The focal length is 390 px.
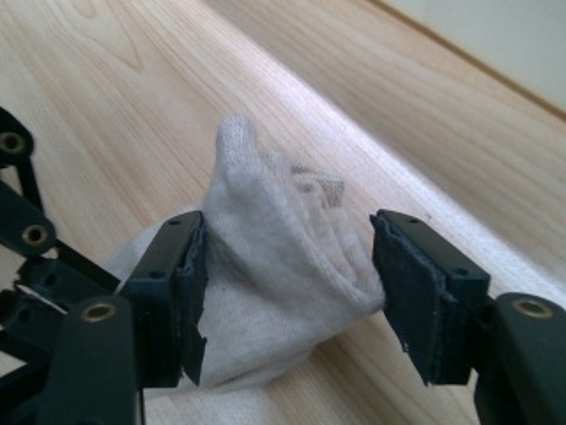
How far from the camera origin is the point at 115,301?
61 mm

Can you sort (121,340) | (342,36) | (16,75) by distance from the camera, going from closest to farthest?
(121,340)
(342,36)
(16,75)

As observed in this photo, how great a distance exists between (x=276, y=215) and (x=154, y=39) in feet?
0.460

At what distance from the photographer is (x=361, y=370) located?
0.391 feet

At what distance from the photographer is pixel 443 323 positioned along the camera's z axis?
0.070m

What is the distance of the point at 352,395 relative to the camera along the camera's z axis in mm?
117

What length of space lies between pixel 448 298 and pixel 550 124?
0.321 ft

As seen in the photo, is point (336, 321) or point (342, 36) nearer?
point (336, 321)

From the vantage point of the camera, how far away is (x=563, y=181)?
4.99 inches

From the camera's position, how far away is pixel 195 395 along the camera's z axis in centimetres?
12.5

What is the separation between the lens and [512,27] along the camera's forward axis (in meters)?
0.117

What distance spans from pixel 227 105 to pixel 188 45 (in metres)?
0.040

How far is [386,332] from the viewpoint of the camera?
12.1 centimetres

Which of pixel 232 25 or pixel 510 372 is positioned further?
pixel 232 25

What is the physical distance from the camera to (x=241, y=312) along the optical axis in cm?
8.8

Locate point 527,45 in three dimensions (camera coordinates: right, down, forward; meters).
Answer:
(0.072, -0.049, 0.118)

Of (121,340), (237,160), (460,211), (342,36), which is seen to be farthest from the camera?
(342,36)

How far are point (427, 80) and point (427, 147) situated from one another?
0.091ft

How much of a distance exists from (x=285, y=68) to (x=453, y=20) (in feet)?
0.203

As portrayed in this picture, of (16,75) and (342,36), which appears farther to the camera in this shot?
(16,75)

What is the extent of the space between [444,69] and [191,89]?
0.100 m

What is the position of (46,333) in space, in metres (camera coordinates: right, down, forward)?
(-0.051, 0.026, 0.080)

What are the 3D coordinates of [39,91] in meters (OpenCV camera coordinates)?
(-0.120, -0.060, 0.180)
